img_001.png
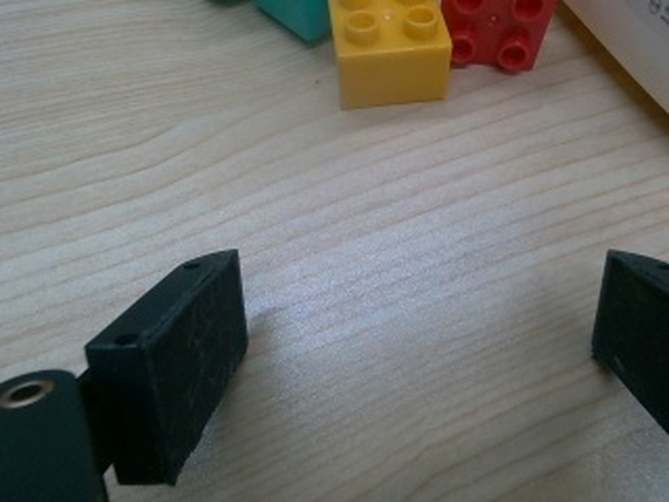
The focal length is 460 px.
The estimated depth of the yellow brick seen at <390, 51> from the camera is 12 centimeters.
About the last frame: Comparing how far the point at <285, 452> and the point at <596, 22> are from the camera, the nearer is the point at <285, 452>.
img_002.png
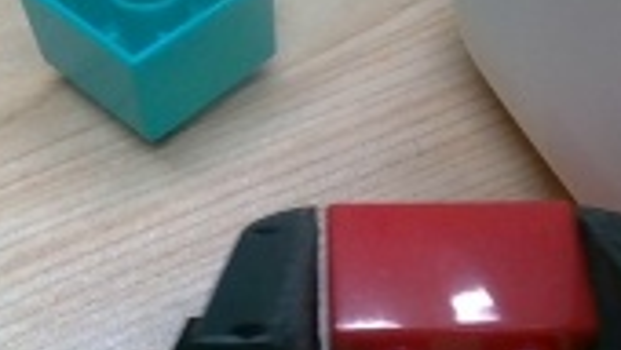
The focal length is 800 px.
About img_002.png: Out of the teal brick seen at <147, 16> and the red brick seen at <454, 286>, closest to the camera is the red brick.
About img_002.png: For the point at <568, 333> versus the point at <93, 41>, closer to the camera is the point at <568, 333>.
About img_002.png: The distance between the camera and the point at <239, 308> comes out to 7 centimeters.
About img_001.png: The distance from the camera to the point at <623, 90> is 13 centimeters.
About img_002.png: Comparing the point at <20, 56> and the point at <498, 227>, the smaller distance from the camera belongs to the point at <498, 227>.
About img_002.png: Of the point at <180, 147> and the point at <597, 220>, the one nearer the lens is the point at <597, 220>.
